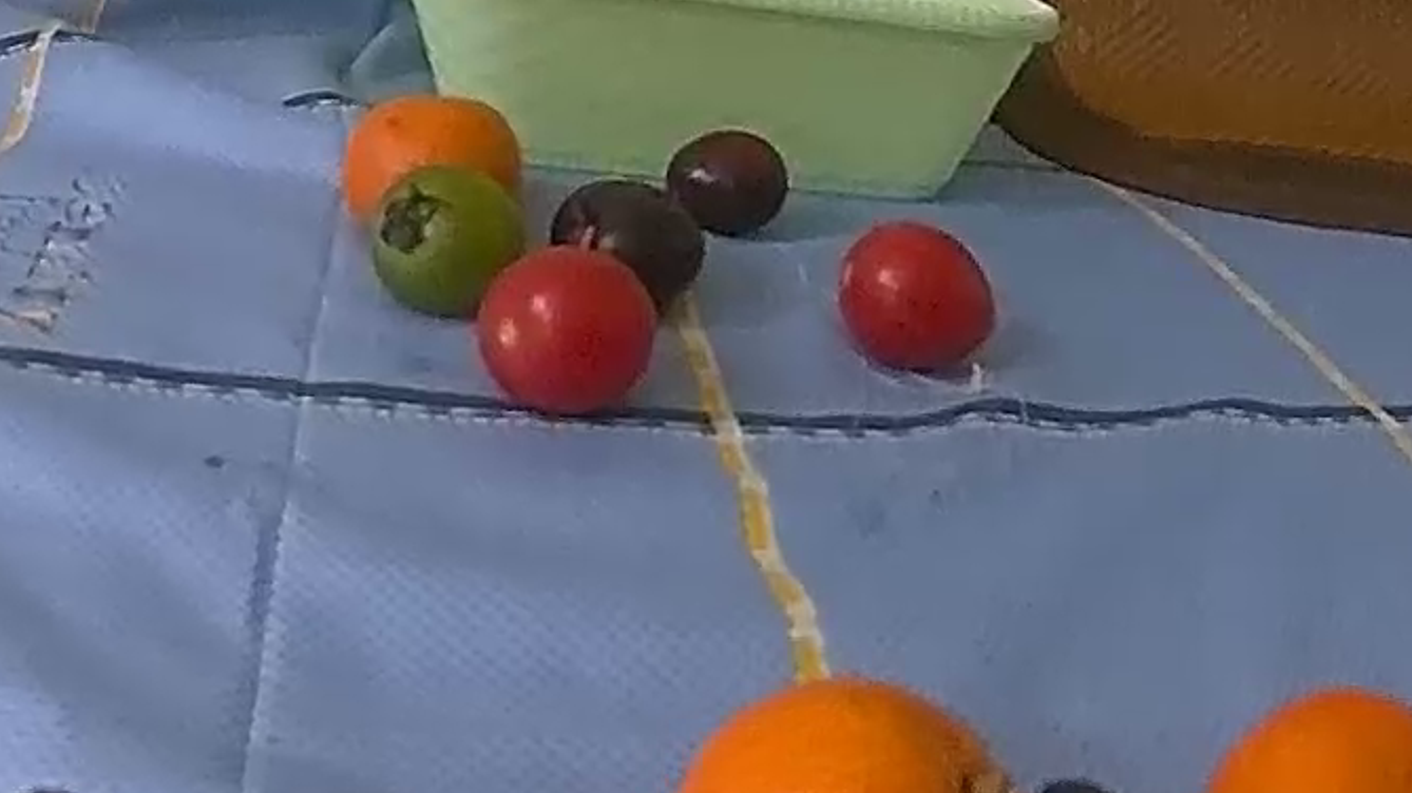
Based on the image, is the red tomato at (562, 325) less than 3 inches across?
Yes
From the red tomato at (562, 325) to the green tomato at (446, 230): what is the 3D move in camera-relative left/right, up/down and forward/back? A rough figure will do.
1 inch left, 1 inch up, 1 inch forward
